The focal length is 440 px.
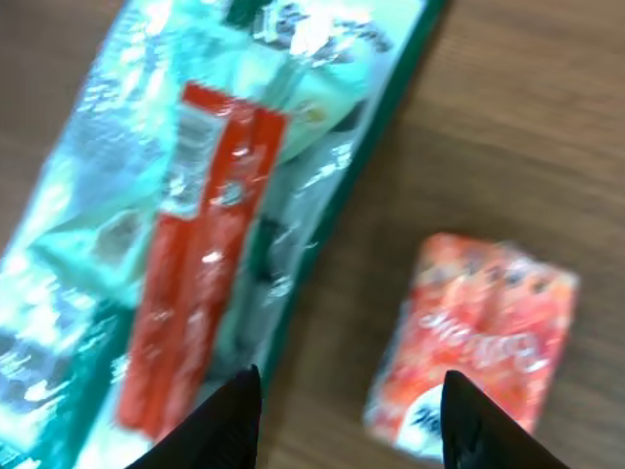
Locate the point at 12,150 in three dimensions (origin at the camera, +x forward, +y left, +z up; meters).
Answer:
(0.227, 0.147, 0.042)

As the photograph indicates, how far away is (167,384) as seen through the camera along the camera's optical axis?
15.4 centimetres

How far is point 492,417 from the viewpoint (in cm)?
6.9

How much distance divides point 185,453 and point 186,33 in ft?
0.462

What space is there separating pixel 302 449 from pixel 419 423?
0.059 meters

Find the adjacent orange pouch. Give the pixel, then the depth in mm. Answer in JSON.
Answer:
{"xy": [476, 341], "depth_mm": 141}

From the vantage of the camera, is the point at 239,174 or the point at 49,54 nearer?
the point at 239,174

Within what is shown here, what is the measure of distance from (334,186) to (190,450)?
125 mm

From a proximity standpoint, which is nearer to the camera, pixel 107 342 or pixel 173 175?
pixel 173 175

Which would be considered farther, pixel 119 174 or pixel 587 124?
pixel 119 174

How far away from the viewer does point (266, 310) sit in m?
0.172

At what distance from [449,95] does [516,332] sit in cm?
10.0

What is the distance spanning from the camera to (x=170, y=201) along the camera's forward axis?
5.43 inches

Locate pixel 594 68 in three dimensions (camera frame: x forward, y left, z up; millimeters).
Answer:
(167, -115, 68)

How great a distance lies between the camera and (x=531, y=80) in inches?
6.78

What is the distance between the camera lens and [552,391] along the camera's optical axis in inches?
6.26

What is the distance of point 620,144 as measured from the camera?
16.2cm

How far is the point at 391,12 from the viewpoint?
0.579ft
